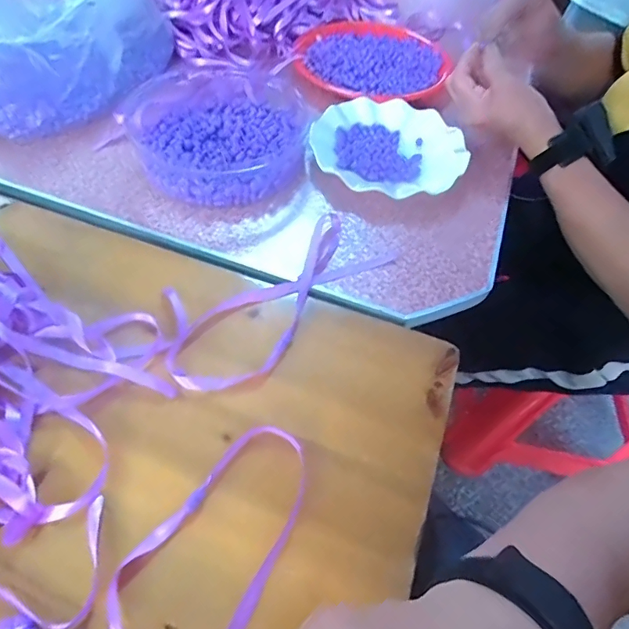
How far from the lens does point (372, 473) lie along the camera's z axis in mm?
321

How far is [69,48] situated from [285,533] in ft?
1.850

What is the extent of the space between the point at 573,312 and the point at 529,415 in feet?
1.416

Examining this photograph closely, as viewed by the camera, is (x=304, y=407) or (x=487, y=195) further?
(x=487, y=195)

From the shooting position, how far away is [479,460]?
1088mm

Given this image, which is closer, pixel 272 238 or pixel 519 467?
pixel 272 238

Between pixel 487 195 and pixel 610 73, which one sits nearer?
pixel 487 195

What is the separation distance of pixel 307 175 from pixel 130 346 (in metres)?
0.281

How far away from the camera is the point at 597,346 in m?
0.658

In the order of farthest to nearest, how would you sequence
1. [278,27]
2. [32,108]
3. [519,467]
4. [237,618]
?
1. [519,467]
2. [278,27]
3. [32,108]
4. [237,618]

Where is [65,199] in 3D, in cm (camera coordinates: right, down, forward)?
(-26.7, -12.3, 48.2)

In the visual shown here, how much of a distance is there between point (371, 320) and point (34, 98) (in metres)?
0.461

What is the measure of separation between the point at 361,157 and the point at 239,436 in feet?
1.185

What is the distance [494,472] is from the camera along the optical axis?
108.3cm

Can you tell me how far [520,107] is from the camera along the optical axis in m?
0.526

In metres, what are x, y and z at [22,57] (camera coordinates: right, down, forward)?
(-0.317, -0.279, 0.488)

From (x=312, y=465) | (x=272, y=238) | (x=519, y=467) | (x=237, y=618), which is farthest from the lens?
(x=519, y=467)

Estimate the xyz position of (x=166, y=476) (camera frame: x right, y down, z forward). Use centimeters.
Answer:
(-10.5, 11.4, 31.8)

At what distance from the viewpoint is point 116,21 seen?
564 mm

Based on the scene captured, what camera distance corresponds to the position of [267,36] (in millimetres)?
695

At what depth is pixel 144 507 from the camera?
1.003ft

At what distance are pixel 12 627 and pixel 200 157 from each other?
0.429m

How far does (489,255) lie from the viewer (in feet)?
1.519
